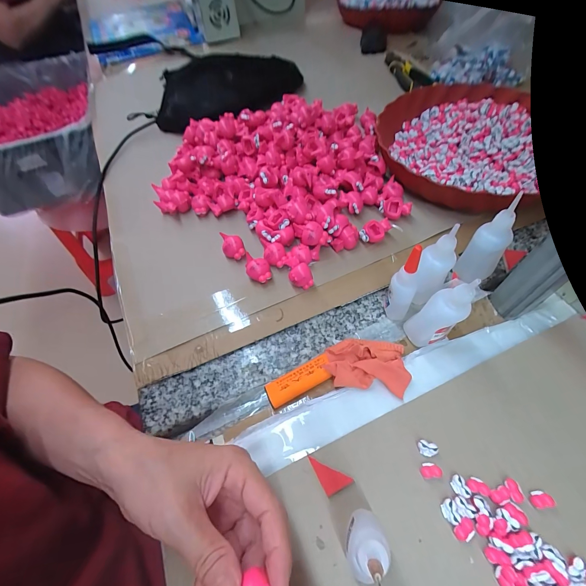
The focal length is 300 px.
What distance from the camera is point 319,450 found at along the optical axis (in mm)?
243

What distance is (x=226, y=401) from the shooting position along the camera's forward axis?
10.81 inches

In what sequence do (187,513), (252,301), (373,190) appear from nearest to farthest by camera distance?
(187,513) → (252,301) → (373,190)

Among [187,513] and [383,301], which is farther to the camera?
[383,301]

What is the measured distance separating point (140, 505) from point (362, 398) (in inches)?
6.87

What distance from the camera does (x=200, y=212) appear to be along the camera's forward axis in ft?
1.28

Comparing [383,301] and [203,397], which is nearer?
[203,397]

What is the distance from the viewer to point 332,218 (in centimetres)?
32.9

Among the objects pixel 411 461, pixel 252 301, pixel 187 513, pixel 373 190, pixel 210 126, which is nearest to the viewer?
pixel 187 513

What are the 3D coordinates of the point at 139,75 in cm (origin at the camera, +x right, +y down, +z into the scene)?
(-33.9, -48.0, 66.5)

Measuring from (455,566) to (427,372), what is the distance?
132mm

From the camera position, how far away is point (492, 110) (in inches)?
16.67

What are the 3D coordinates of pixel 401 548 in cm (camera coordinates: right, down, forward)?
(7.5, 17.6, 20.7)

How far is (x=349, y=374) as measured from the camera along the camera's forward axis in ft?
0.86

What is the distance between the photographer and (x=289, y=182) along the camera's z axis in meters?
0.39

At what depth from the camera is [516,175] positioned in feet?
1.21

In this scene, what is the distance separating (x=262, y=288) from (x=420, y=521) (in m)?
0.24

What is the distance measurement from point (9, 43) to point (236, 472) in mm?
1359

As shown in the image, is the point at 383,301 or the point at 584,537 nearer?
the point at 584,537

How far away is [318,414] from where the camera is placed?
0.846 feet

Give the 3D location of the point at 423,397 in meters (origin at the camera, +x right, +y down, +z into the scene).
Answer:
(0.113, 0.090, 0.259)

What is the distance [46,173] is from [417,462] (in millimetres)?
990

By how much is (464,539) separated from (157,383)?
270 millimetres
